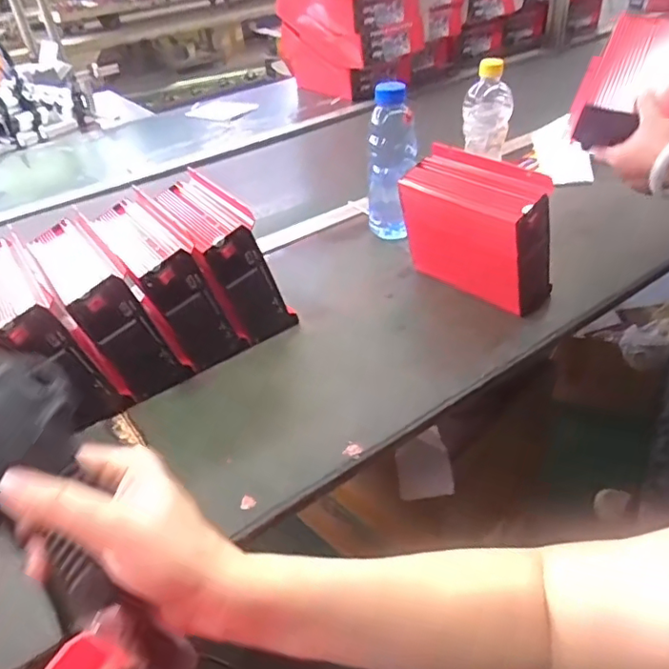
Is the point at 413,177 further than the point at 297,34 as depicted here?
No

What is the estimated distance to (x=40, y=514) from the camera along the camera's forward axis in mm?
273

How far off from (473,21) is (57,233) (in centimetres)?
122.3

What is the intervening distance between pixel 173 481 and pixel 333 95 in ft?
4.18

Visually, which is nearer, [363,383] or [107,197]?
[363,383]

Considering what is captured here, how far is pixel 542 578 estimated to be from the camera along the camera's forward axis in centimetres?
34.9

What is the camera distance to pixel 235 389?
0.62 meters

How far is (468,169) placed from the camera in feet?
2.19

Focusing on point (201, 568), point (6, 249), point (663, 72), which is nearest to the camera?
point (201, 568)

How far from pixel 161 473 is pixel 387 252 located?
0.57m

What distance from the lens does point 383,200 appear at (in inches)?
33.21

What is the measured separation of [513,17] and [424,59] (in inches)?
10.54

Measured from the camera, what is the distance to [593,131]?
0.65 meters

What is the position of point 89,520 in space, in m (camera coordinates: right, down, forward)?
(-0.116, 0.088, 0.276)

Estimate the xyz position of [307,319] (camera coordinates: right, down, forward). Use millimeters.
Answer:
(-32, -18, 695)

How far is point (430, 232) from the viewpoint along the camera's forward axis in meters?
0.69

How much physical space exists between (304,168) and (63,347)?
707 mm

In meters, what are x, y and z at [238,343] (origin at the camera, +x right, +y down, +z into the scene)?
(-0.107, 0.010, 0.654)

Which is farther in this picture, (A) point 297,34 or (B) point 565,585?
(A) point 297,34

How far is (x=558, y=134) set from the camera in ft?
3.16

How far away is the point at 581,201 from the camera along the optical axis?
0.88 meters

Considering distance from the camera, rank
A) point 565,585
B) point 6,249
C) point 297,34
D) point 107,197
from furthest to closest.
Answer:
1. point 297,34
2. point 107,197
3. point 6,249
4. point 565,585

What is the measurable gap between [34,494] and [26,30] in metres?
2.59
